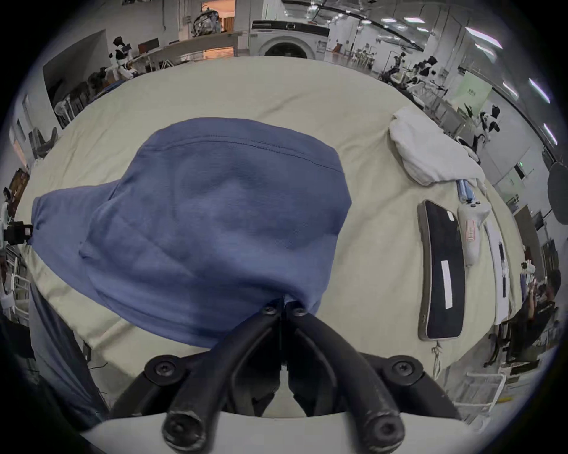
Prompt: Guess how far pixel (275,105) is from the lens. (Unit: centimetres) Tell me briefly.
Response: Roughly 23.2 centimeters from the viewpoint.

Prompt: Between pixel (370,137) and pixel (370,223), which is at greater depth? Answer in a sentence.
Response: Pixel (370,137) is the more distant one.

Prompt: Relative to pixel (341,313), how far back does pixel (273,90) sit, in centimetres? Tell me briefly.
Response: Close to 14.8 centimeters.

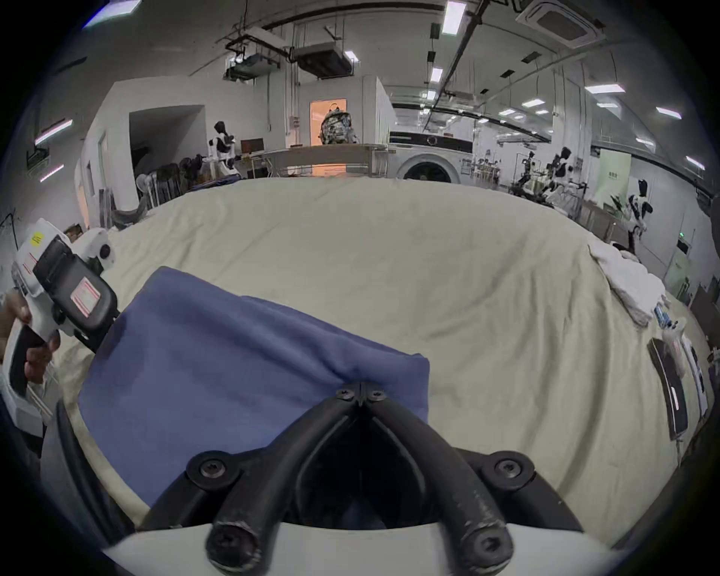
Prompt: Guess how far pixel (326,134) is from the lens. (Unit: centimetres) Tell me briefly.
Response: Roughly 122.5 centimeters from the viewpoint.

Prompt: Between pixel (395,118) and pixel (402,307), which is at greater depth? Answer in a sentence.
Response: Pixel (395,118) is the more distant one.

